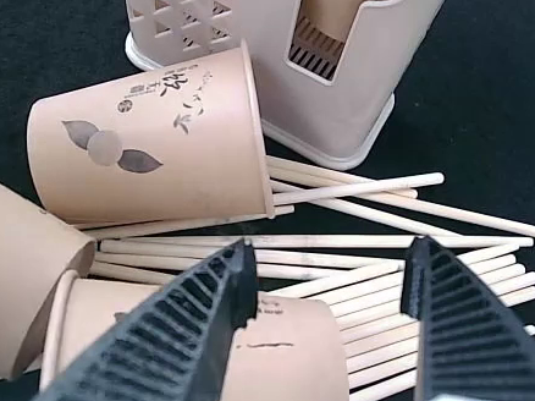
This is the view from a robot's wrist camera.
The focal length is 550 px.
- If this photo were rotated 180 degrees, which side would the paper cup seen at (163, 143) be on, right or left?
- right
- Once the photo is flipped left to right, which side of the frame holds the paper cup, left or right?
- right
